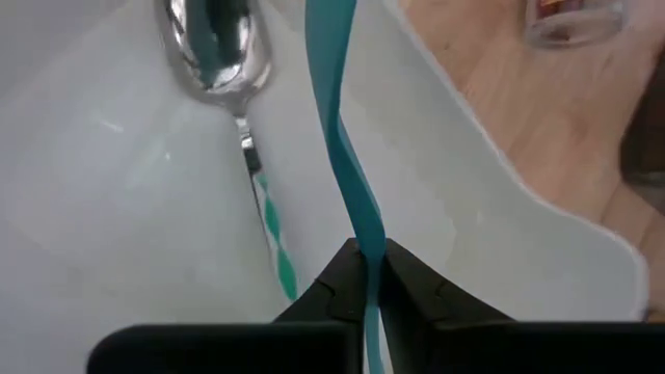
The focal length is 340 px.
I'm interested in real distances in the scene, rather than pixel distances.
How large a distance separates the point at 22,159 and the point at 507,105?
8.51 inches

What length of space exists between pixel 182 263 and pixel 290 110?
75 millimetres

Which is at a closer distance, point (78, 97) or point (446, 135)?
point (78, 97)

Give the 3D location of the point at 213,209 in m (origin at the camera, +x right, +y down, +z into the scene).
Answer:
(-0.048, 0.008, 0.134)

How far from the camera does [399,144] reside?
0.164 m

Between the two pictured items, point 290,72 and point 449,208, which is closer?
point 290,72

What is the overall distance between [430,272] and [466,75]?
0.427ft

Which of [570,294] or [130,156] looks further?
[570,294]

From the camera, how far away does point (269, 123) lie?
0.137 meters

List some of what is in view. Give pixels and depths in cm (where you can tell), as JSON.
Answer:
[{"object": "spoon", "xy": [216, 47], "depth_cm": 11.5}, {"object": "white tray", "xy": [94, 187], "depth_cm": 12.0}, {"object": "thin teal strip", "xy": [348, 156]}]

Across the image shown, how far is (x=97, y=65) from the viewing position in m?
0.117

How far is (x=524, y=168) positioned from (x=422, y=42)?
9.5cm

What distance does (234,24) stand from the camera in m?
0.115

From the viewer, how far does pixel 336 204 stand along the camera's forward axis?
152 mm

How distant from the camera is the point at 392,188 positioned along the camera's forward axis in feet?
0.534

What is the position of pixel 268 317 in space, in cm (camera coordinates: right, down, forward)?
(-2.9, 5.5, 14.6)

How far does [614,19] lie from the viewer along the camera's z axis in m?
0.154

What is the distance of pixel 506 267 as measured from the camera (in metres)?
0.198
